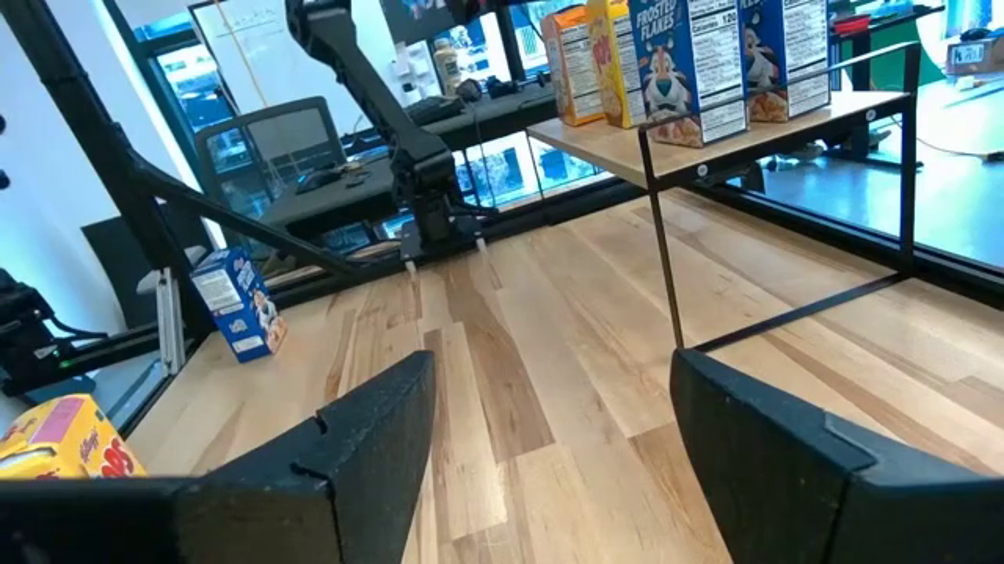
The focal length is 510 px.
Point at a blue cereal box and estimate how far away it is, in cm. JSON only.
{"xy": [687, 52], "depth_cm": 34.5}
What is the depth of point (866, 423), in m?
0.297
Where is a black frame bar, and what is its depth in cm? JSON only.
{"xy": [901, 107], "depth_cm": 35.3}
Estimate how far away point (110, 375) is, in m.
0.691
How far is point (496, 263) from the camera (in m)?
0.684
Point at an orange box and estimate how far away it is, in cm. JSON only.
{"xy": [567, 24], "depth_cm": 55.7}
